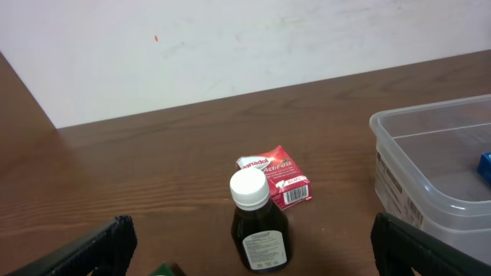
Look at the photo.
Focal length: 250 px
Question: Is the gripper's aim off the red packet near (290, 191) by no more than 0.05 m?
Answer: no

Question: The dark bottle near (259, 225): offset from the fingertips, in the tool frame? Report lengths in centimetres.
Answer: right by 1.1 cm, down by 8.3 cm, forward by 8.3 cm

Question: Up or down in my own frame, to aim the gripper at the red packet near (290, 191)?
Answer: down

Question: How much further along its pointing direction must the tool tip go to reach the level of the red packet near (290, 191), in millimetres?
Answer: 165 mm

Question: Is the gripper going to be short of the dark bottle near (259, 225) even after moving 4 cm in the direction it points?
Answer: yes

